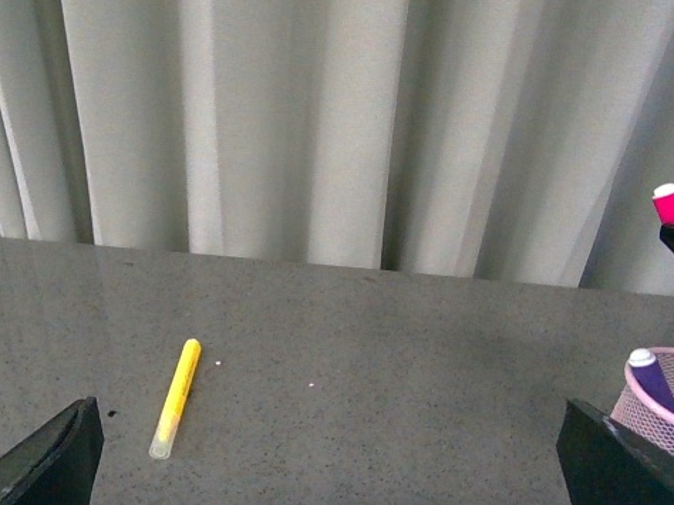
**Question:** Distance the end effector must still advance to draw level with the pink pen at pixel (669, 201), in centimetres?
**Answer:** 22.0 cm

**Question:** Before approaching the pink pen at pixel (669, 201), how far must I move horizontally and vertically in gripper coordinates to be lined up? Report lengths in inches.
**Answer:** right: 8.3 in and down: 1.5 in

